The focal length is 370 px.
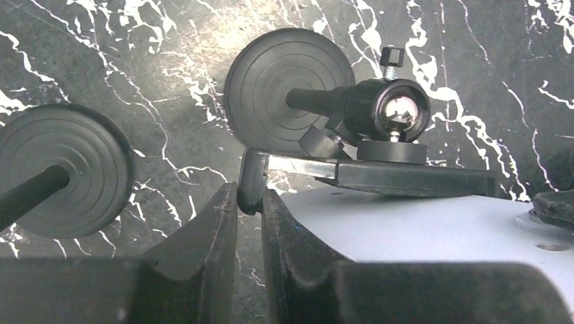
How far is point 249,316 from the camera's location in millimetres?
359

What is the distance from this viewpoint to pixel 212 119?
1.026 feet

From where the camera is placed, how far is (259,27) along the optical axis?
30.5cm

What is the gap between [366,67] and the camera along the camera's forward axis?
33.2 centimetres

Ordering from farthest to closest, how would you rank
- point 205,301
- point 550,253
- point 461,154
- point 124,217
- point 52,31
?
point 461,154, point 124,217, point 52,31, point 550,253, point 205,301

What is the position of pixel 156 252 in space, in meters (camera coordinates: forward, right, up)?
(0.080, -0.029, -0.020)

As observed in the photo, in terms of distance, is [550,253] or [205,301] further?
[550,253]

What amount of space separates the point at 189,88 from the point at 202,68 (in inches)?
0.79

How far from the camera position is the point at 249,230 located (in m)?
0.341

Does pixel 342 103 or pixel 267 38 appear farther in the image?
pixel 267 38

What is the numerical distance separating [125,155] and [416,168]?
23.5 centimetres

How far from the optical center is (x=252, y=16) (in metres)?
0.302

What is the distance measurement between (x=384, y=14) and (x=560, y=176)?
0.249 meters

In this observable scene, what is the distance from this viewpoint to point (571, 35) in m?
0.367

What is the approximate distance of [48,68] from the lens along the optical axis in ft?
0.907

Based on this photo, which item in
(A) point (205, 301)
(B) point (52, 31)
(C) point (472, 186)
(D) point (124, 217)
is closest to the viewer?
(A) point (205, 301)

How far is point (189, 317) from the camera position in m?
0.051

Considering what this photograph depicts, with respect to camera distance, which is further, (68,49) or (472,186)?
(68,49)

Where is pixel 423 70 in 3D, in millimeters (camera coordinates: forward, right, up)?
(344, 122, 83)

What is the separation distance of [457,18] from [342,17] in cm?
10.6

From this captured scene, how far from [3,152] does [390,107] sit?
29.0cm

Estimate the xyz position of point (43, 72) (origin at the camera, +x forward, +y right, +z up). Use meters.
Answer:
(0.276, -0.193, 0.071)

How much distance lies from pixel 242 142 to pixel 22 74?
0.184m
